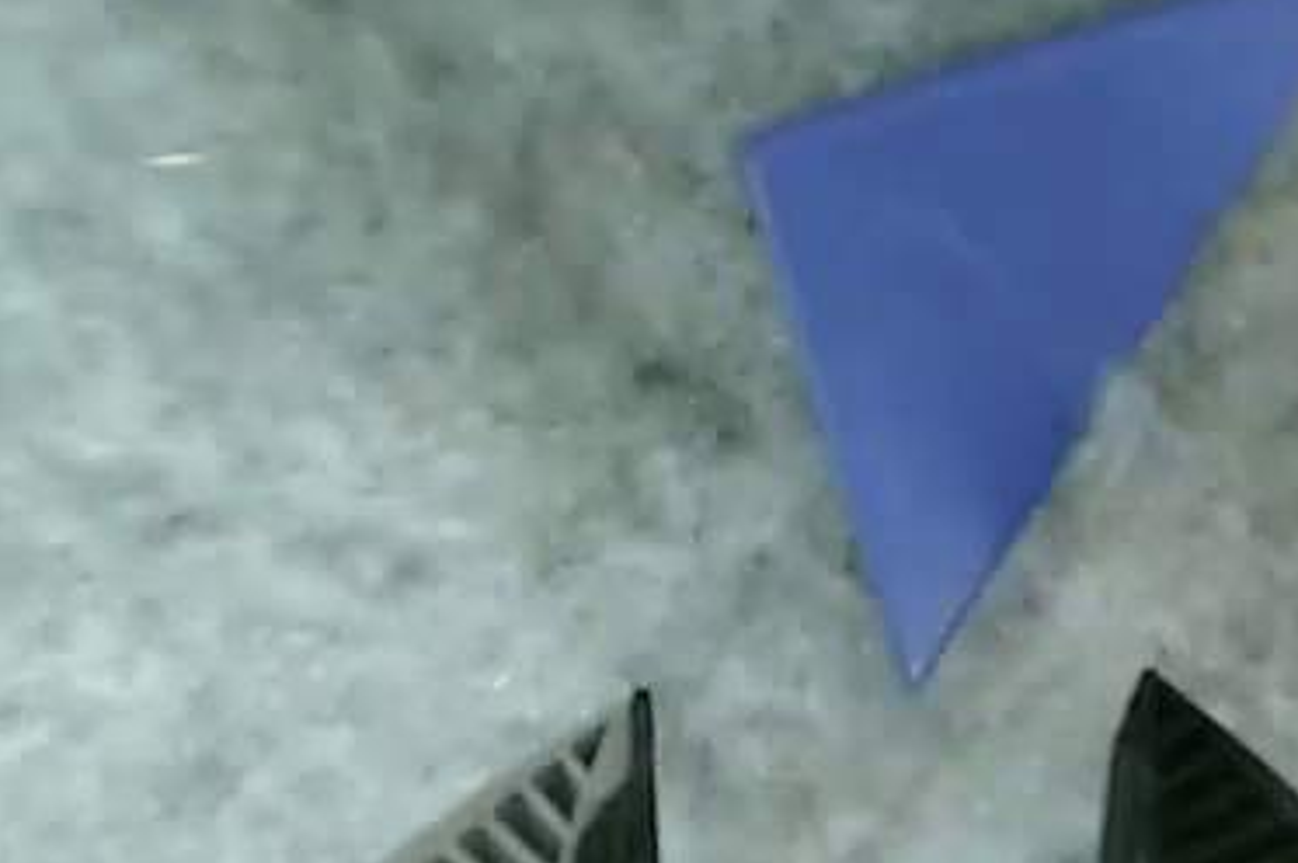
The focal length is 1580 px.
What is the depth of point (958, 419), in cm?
12.9
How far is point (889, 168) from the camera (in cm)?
11.9
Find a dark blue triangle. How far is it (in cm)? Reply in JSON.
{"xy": [1021, 234], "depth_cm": 12.2}
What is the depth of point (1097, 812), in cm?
15.1
